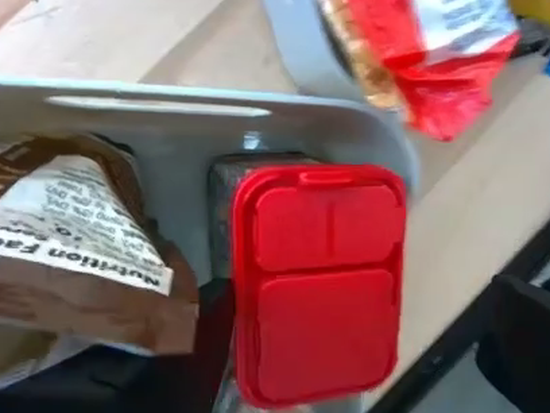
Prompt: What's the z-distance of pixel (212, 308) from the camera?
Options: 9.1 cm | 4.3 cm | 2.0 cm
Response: 9.1 cm

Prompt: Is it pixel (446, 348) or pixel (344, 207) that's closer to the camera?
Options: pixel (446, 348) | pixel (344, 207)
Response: pixel (344, 207)

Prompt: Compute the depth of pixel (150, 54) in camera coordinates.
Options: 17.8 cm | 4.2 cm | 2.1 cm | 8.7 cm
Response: 17.8 cm

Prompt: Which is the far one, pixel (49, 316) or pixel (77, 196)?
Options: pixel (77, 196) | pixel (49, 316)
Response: pixel (77, 196)

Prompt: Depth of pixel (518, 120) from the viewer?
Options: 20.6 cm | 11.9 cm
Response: 20.6 cm

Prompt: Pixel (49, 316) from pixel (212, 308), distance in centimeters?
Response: 2.9 cm

